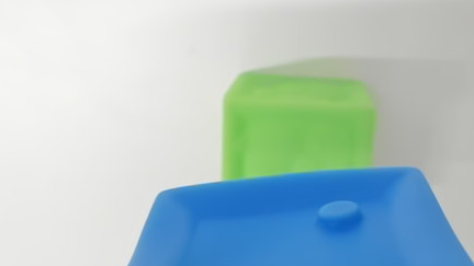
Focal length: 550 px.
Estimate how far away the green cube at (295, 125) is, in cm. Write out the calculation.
Physical span ≈ 5.2 cm
Edge pixels: (224, 125), (373, 125)
Span in pixels = 373 - 224 = 149 px
Depth = focal length × physical span / span in pixels = 550 × 5.2 / 149 = 19.2 cm
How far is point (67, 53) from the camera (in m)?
0.238
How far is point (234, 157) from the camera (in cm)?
19.7
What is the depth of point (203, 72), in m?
0.240
